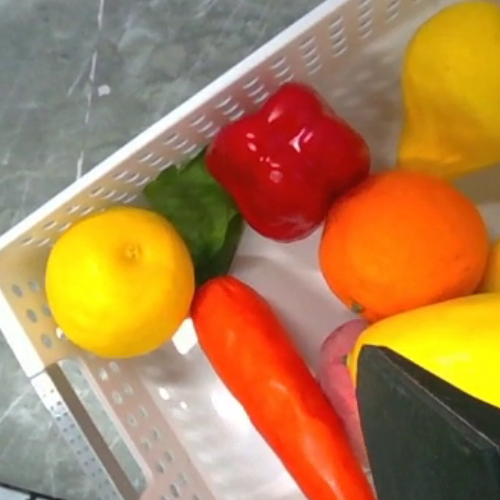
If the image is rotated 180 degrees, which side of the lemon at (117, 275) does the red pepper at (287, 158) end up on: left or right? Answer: left
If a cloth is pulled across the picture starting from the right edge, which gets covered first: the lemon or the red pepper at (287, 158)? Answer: the red pepper
